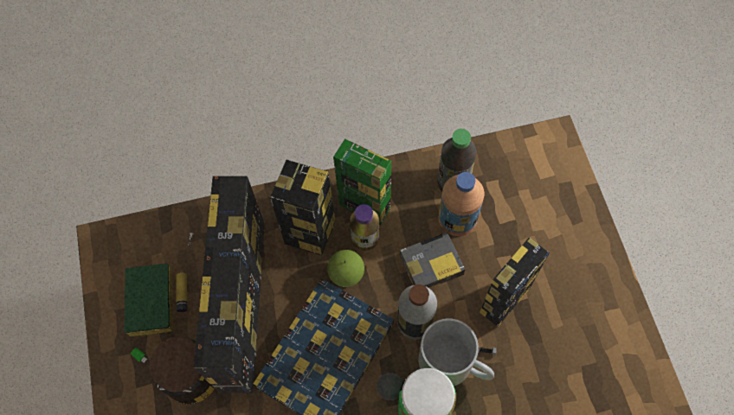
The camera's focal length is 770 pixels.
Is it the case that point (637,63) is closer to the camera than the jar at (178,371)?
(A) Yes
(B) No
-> B
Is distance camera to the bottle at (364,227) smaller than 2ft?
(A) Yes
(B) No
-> B
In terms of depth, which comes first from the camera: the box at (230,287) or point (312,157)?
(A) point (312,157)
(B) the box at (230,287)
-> B
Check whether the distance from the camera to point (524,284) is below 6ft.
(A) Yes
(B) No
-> A
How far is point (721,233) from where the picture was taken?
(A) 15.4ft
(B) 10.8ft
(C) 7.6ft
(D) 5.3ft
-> C
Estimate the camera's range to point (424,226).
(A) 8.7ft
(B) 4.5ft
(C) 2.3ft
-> B
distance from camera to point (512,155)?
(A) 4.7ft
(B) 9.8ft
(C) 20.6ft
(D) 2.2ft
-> A
